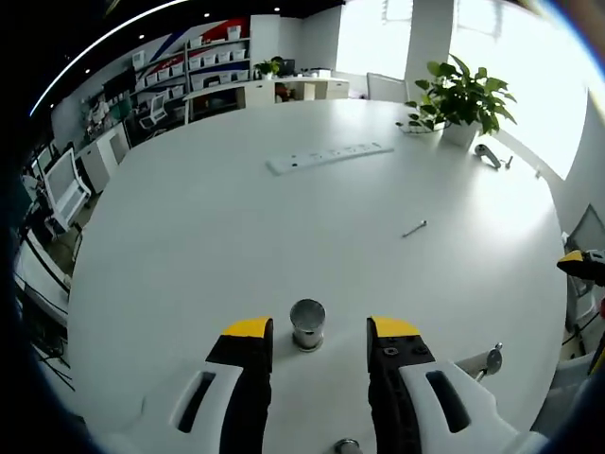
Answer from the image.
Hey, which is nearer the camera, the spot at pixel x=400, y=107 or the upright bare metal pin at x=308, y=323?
the upright bare metal pin at x=308, y=323
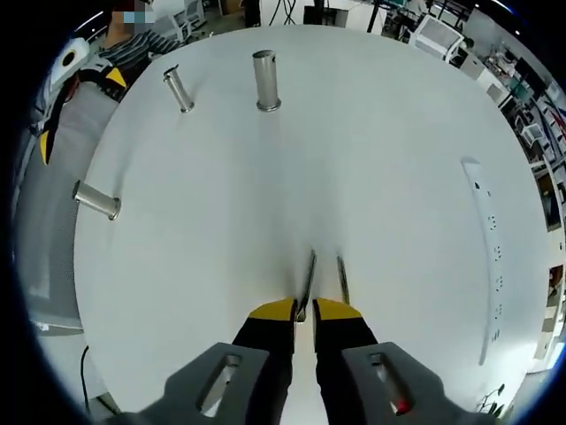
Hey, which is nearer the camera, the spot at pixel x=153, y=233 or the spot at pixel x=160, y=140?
the spot at pixel x=153, y=233
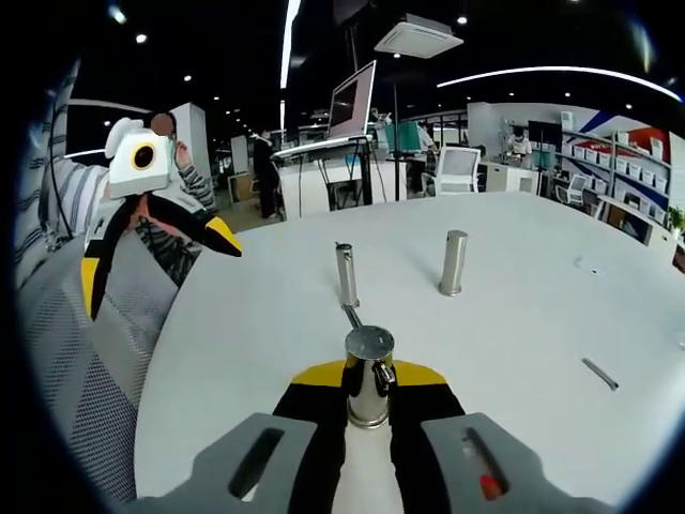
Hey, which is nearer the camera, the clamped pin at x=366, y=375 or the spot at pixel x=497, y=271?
the clamped pin at x=366, y=375
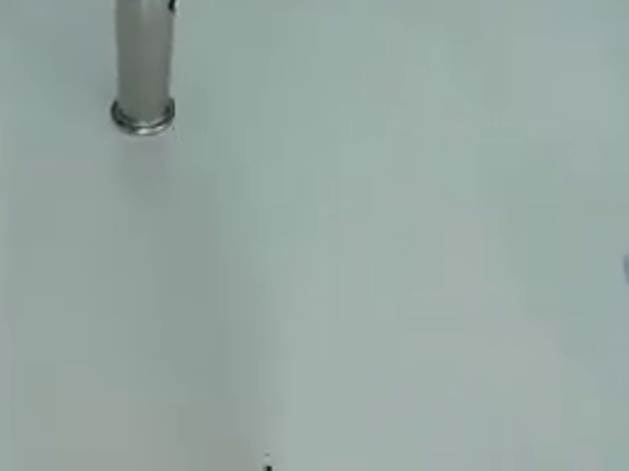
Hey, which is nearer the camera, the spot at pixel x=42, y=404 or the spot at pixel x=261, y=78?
the spot at pixel x=42, y=404
